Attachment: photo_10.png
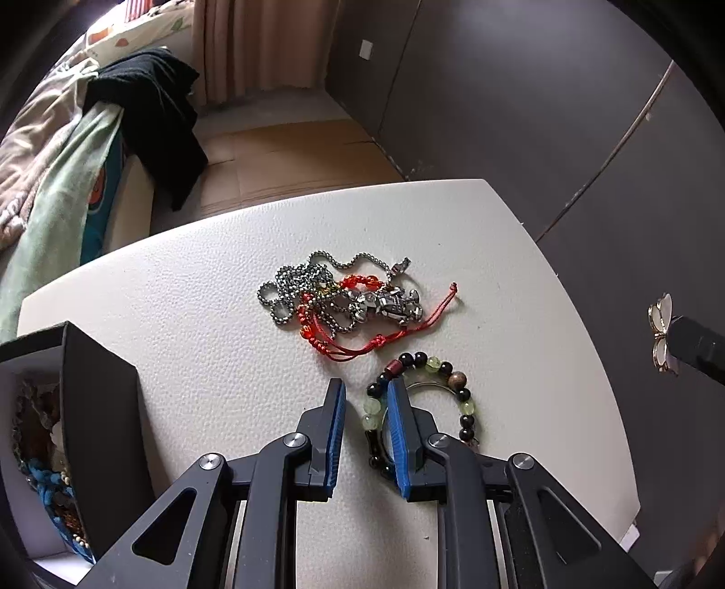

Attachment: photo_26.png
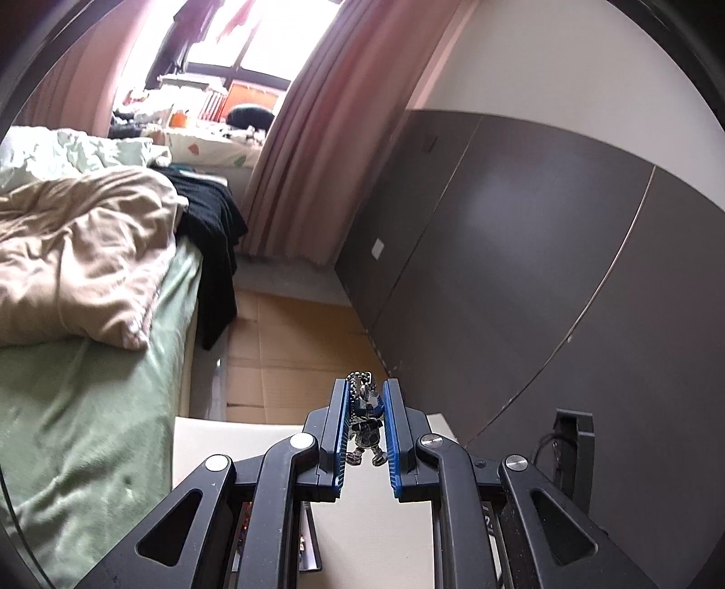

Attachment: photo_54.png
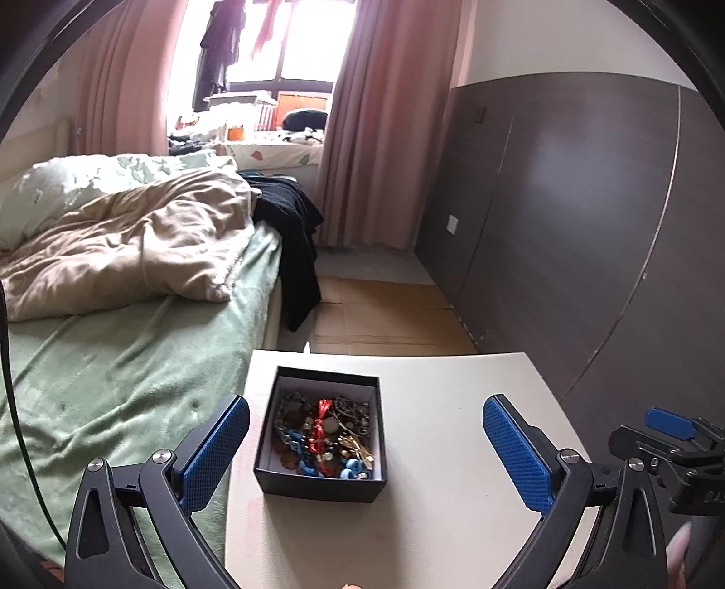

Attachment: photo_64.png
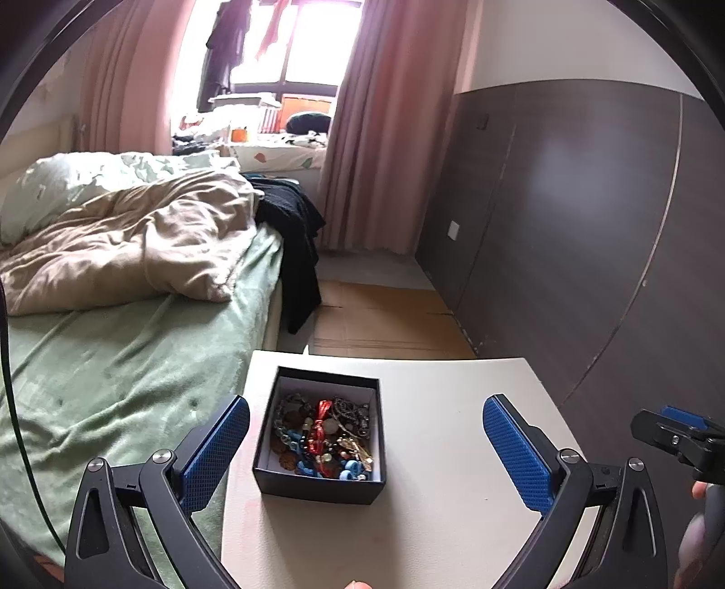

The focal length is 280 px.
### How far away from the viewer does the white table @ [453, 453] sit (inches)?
10.8 inches

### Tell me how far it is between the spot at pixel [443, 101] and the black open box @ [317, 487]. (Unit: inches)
70.6 inches

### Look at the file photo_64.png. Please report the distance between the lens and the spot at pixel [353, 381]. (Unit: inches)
10.9 inches

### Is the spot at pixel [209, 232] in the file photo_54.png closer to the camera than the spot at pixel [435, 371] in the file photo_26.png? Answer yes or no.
Yes

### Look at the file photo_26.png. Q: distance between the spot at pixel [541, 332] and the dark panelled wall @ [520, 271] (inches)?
7.7 inches

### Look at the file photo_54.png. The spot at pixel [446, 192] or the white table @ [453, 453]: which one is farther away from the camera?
The spot at pixel [446, 192]

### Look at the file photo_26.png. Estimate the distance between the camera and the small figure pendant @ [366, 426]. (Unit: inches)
4.5 inches

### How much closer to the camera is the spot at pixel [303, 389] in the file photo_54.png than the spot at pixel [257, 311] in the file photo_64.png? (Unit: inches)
7.4 inches

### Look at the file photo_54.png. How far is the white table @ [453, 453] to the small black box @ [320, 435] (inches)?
6.3 inches

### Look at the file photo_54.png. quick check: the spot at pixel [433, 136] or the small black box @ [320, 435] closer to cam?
The small black box @ [320, 435]

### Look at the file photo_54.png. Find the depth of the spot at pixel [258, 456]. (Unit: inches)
7.4 inches

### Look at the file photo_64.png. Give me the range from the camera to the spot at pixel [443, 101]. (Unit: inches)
48.1 inches

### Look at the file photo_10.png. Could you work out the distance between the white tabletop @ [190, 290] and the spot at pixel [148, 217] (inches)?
24.2 inches

